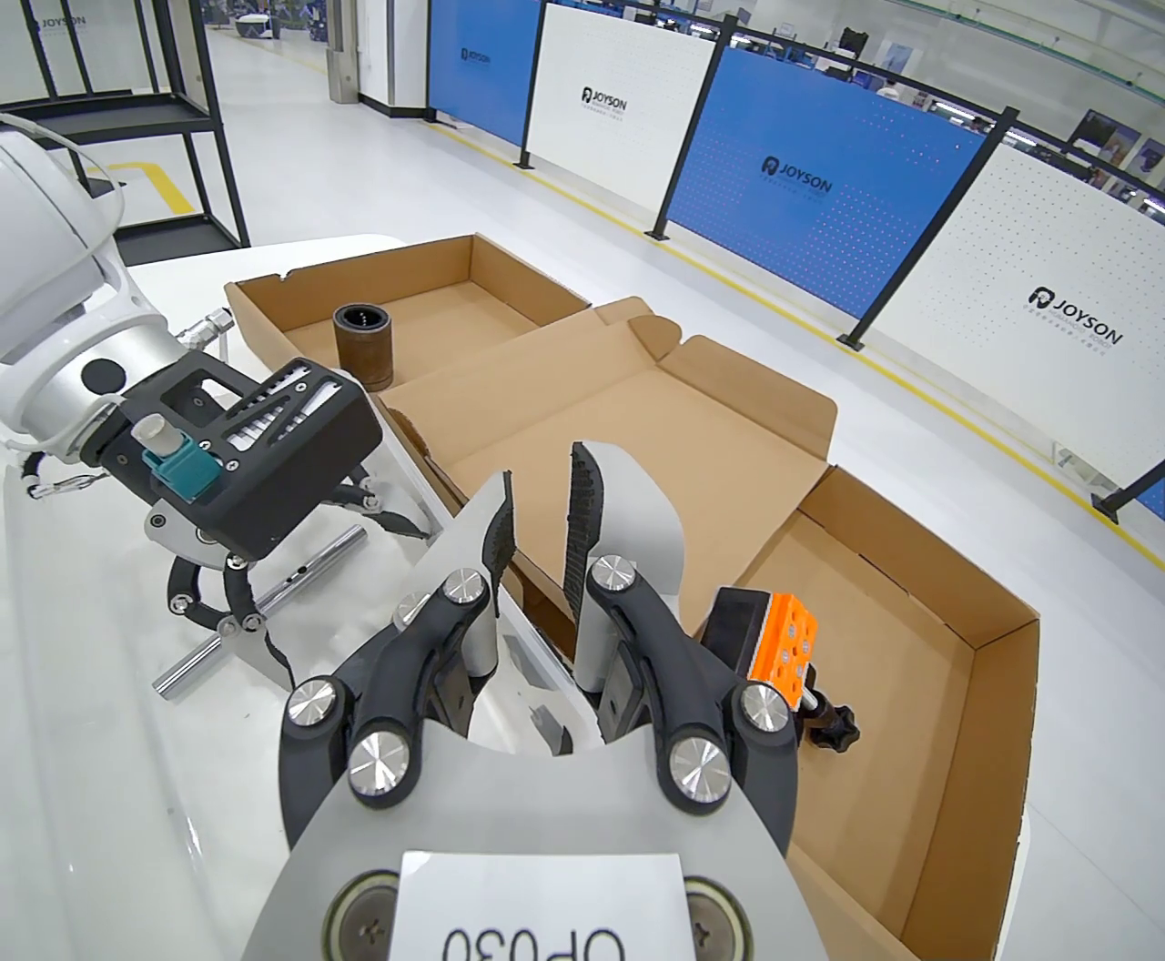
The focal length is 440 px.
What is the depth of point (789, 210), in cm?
220.3
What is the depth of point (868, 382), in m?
2.00
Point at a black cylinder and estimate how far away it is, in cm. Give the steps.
Location: (365, 345)
Edge pixels: (337, 350), (392, 346)
Size in the image = √((392 - 337)² + (350 - 346)²) = 55 px
Real size ≈ 4.9 cm
Distance from the camera = focal length × real size / size in the image = 440 × 4.9 / 55 = 39.2 cm
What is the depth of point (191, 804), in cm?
22.4
